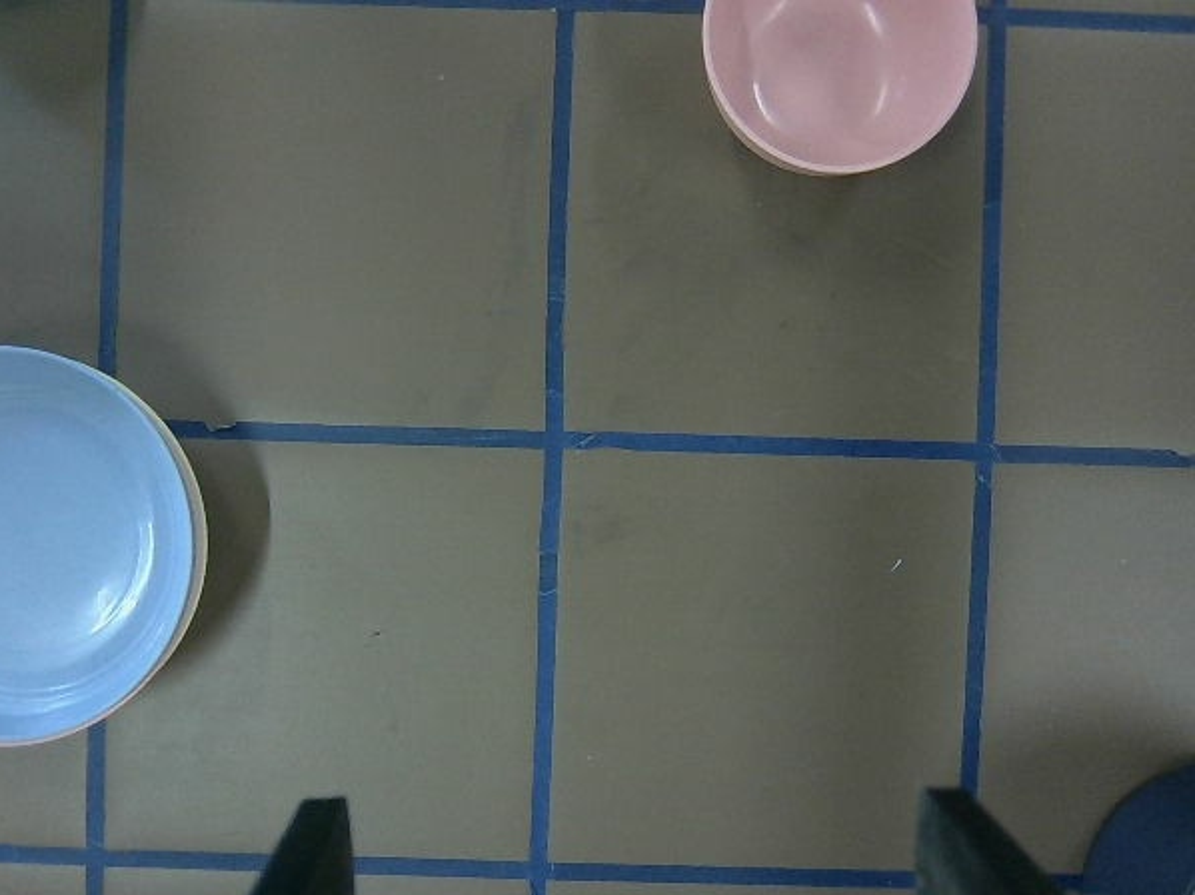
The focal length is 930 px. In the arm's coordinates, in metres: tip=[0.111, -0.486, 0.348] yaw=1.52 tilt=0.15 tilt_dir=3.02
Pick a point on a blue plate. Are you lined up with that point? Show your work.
Blue plate: pixel (60, 514)
Going straight down, the gripper lands at: (578, 611)
Error right in the image ~ -0.281 m
Error up in the image ~ 0.060 m
Image right, in the arm's axes = (cos(yaw), sin(yaw)) = (cos(1.52), sin(1.52)) = (0.051, 0.999)
Image up, in the arm's axes = (-sin(yaw), cos(yaw)) = (-0.999, 0.051)
Move = error right * image right + error up * image up = -0.281 * (0.051, 0.999) + 0.060 * (-0.999, 0.051) = (-0.074, -0.278) m
New position = tip + move = (0.111, -0.486) + (-0.074, -0.278) = (0.037, -0.764) m
Distance to move = sqrt((-0.074)**2 + (-0.278)**2) = 0.288 m
Lined up (within 0.02 m)? 0.288 >= 0.02, so no
